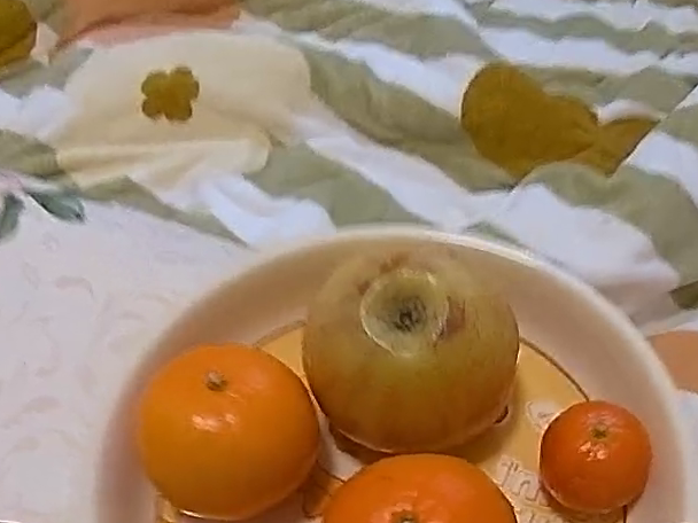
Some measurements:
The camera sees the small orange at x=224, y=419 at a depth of 21 cm.
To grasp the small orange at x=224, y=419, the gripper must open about 6 cm.
